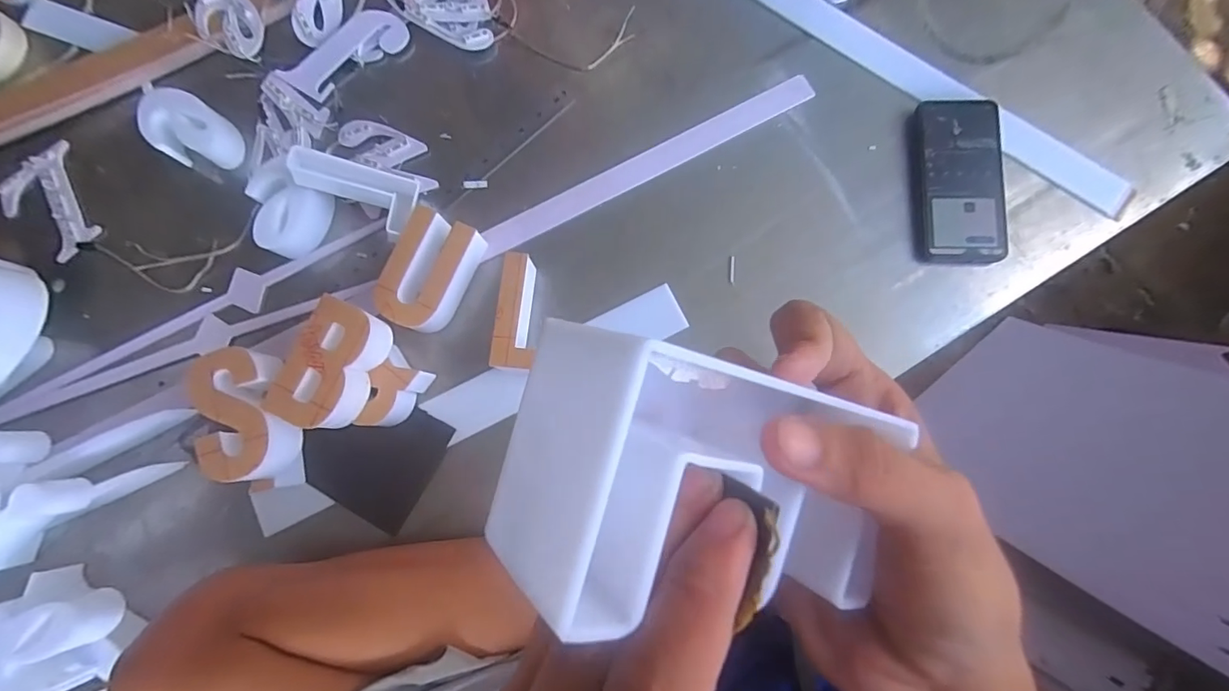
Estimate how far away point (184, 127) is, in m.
0.522
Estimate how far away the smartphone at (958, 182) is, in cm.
50.9
